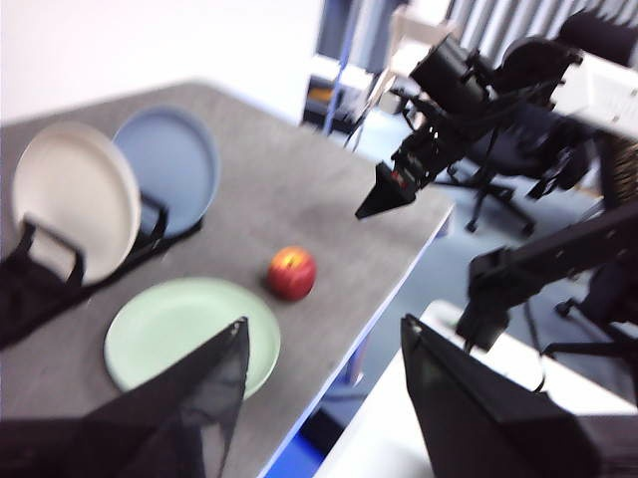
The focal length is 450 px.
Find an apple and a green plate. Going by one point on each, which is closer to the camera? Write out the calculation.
Apple: at (291, 273), depth ≈ 64.5 cm
Green plate: at (190, 334), depth ≈ 58.1 cm
Compare the depths: 58.1 < 64.5
Answer: green plate
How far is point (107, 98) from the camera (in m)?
1.047
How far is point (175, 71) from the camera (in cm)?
120.1
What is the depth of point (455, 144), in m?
0.524
